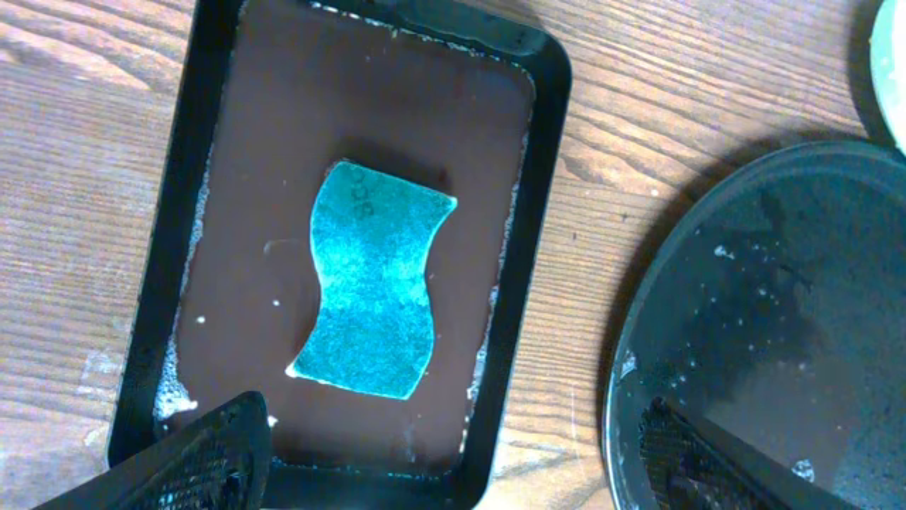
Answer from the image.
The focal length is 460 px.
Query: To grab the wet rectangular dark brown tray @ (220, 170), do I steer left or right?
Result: Left.
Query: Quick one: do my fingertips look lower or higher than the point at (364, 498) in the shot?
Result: Higher.
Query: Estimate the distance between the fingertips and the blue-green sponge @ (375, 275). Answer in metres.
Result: 0.170 m.
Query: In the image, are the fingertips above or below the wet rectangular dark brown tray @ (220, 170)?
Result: Below.
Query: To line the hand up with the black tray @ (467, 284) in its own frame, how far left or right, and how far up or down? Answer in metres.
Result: 0.007 m right; 0.067 m down.
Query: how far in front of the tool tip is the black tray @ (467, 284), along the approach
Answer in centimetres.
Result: 17.3 cm.
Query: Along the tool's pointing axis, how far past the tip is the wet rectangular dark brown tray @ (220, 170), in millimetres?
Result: 171 mm.
